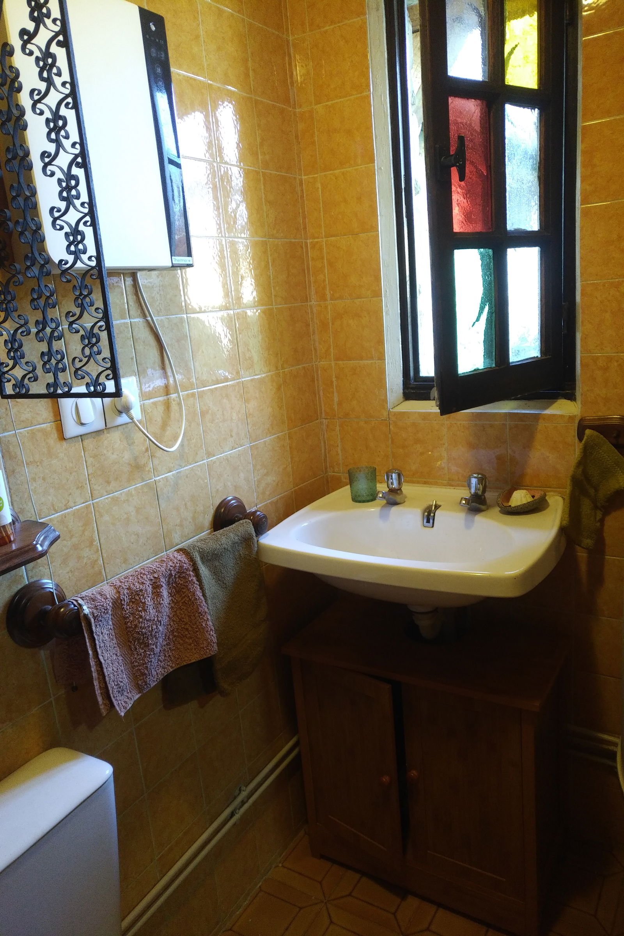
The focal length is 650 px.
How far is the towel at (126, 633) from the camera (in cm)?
113.4
